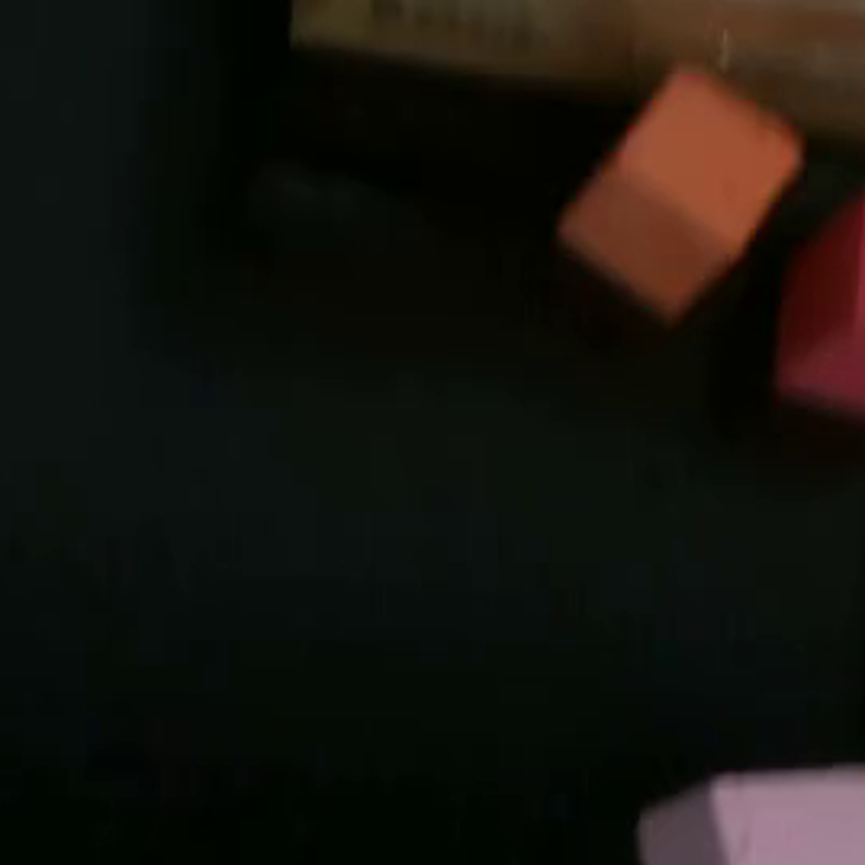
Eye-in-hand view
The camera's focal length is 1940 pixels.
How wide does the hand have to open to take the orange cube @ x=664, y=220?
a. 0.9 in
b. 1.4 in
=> b. 1.4 in
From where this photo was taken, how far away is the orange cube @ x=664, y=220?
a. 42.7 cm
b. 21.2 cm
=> a. 42.7 cm
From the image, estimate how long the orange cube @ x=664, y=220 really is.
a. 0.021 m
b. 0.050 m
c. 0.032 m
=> b. 0.050 m
